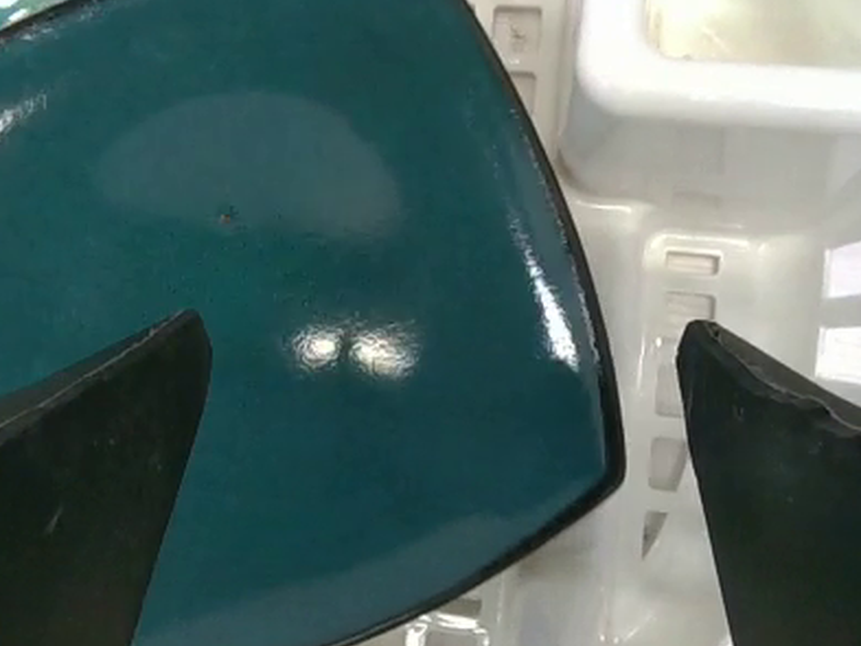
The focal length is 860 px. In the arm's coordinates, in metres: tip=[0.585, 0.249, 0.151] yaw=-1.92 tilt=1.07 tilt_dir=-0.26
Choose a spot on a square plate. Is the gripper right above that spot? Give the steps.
Square plate: pixel (213, 277)
Spot straight below the gripper: (487, 356)
Offset right in the image ≈ -0.068 m
Offset up in the image ≈ 0.018 m
Image right, in the arm's axes = (cos(yaw), sin(yaw)) = (cos(-1.92), sin(-1.92)) = (-0.342, -0.940)
Image up, in the arm's axes = (-sin(yaw), cos(yaw)) = (0.940, -0.342)
Move = offset right × image right + offset up × image up = -0.068 × (-0.342, -0.940) + 0.018 × (0.940, -0.342) = (0.040, 0.058) m
Target = tip + move = (0.585, 0.249) + (0.040, 0.058) = (0.625, 0.307) m
Length of the move = √(0.040² + 0.058²) = 0.070 m
Lined up (within 0.02 m)? 0.070 ≥ 0.02, so no
